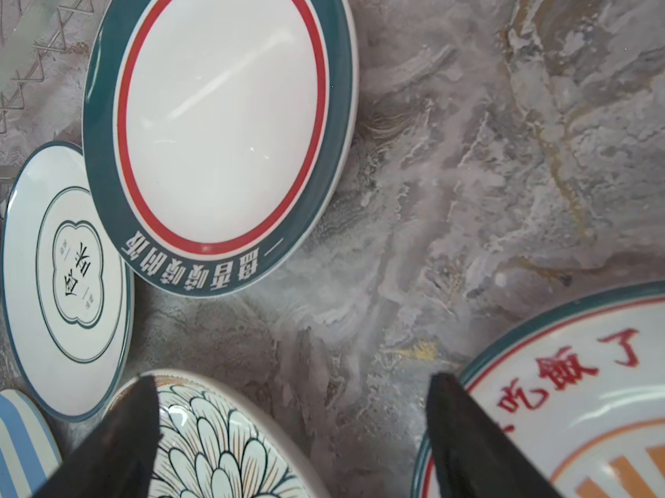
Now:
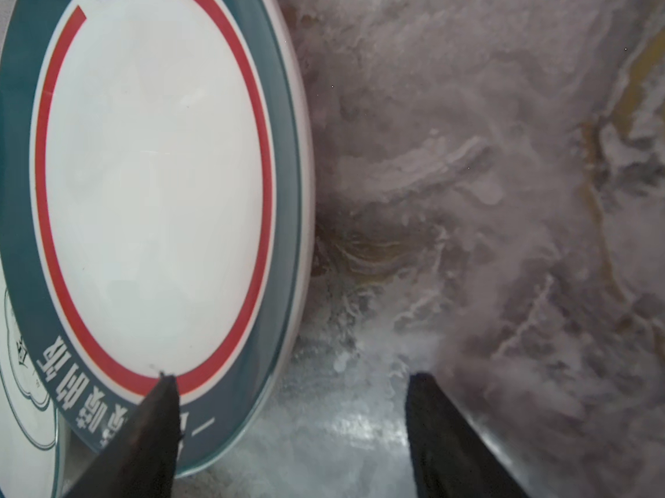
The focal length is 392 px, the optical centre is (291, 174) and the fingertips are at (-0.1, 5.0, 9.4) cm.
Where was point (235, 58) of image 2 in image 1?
[299, 14]
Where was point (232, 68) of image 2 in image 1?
[296, 21]
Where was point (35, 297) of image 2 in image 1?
[116, 207]
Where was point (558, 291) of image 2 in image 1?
[491, 119]
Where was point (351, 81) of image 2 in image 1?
[374, 23]
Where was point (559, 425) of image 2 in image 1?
[494, 193]
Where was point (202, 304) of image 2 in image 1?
[262, 183]
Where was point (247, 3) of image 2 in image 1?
out of view
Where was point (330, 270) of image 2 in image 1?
[359, 142]
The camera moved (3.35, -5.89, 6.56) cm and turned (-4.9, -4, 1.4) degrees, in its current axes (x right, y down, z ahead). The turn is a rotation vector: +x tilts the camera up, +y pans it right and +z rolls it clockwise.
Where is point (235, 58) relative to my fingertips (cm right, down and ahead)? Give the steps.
In image 1: (299, 14)
Lens distortion: small
With the camera's turn undone = (299, 14) rotated by (4.9, 4, -1.4) degrees = (323, -28)
Shift in x = 323 − 235 = 88 px
Pixels from centre = 323 − 291 = 32 px
Depth = (focal length × move right − pixels from centre × move ahead) ÷ shift = (392 × 3.35 − 32 × 6.56) ÷ 88 = (1313.2 − 209.92) ÷ 88 = 1103.28 ÷ 88 = 12.5 cm
Right of the camera ≈ -1.8 cm
Down from the camera ≈ -3.5 cm
Offset = (right, down, depth) − fingertips = (-1.8, -3.5, 12.5) − (-0.1, 5.0, 9.4) = (-1.7, -8.5, 3.1) cm
Is that point where the fingertips would close? no
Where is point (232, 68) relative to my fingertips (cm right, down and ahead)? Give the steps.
In image 1: (296, 21)
Lens distortion: small, but non-square pixels can throw off triangulation
Depth by eye ≈ 12.8 cm
Right of the camera ≈ -1.9 cm
Down from the camera ≈ -3.2 cm
Offset = (right, down, depth) − fingertips = (-1.9, -3.2, 12.8) − (-0.1, 5.0, 9.4) = (-1.8, -8.2, 3.4) cm
Is that point where the fingertips would close? no
